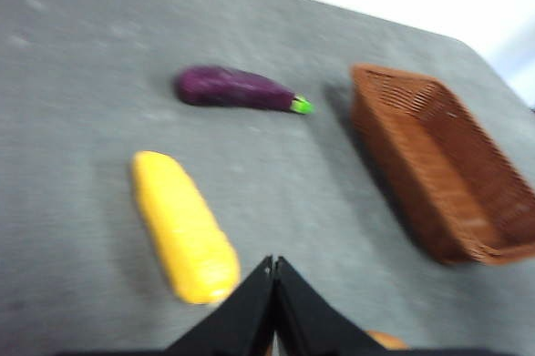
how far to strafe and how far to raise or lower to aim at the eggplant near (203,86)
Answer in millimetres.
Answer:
left 71 mm; up 21 mm
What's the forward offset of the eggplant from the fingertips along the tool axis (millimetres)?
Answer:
315 mm
